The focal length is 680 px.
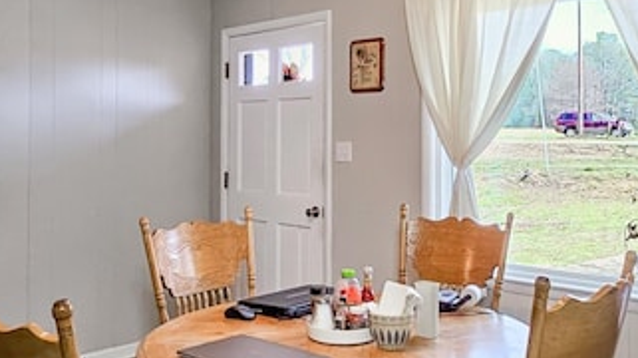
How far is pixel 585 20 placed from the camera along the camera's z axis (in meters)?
2.98

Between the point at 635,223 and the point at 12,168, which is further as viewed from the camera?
the point at 12,168

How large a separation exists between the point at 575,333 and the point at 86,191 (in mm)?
3488

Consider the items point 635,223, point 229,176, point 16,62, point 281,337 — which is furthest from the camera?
point 229,176

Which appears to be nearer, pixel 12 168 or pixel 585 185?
pixel 585 185

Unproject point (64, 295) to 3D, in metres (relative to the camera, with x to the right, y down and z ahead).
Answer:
(-1.51, 0.70, 4.21)

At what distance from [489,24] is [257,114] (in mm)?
1836

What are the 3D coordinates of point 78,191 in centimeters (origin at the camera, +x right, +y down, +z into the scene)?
(-144, 8, 421)

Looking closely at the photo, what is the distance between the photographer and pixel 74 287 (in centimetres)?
421

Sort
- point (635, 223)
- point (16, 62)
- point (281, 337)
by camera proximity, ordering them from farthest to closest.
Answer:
1. point (16, 62)
2. point (635, 223)
3. point (281, 337)

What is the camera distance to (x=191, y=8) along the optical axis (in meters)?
4.72

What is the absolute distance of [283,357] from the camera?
1.81 metres

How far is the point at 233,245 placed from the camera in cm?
282

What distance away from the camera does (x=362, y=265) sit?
3.87 meters

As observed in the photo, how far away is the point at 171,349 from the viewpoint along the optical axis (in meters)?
1.92

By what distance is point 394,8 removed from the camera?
363 cm

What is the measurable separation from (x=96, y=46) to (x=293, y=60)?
120 cm

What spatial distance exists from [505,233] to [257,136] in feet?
7.37

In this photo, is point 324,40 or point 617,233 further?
point 324,40

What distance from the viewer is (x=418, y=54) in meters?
3.43

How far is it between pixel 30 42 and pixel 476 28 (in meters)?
2.52

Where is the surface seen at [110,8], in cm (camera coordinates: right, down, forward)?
(-128, -105, 432)

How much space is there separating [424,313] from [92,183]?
289cm
